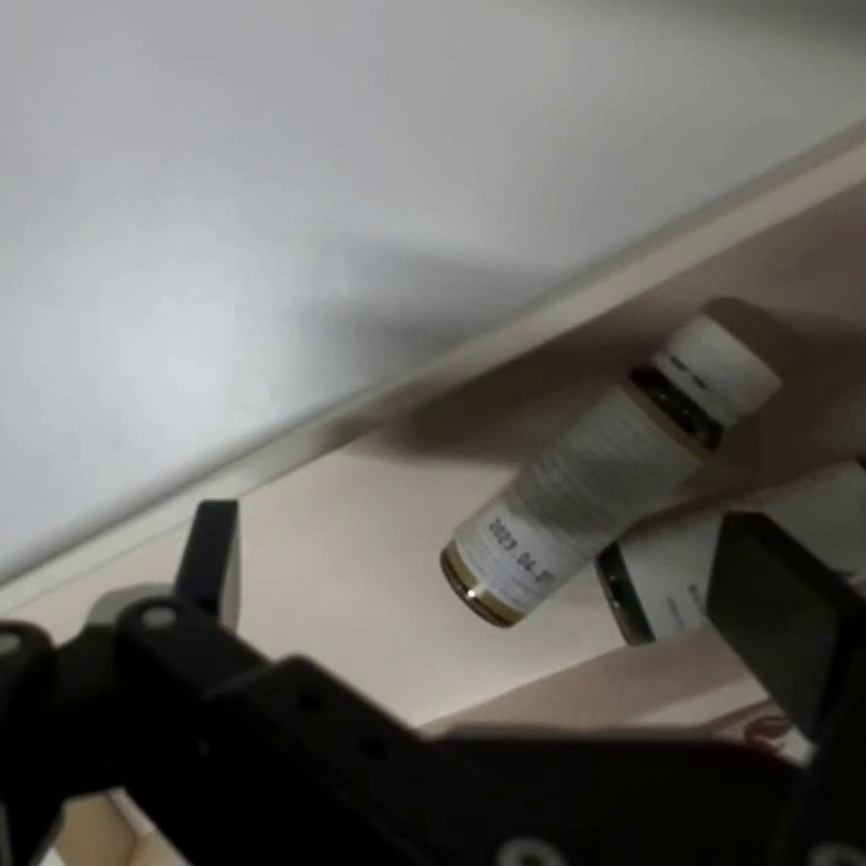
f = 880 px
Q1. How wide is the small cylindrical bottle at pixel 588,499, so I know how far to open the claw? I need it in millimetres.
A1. 26 millimetres.

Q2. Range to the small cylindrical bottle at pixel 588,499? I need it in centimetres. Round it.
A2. 19 centimetres.

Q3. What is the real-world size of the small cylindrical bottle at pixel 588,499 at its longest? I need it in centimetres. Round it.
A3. 9 centimetres.

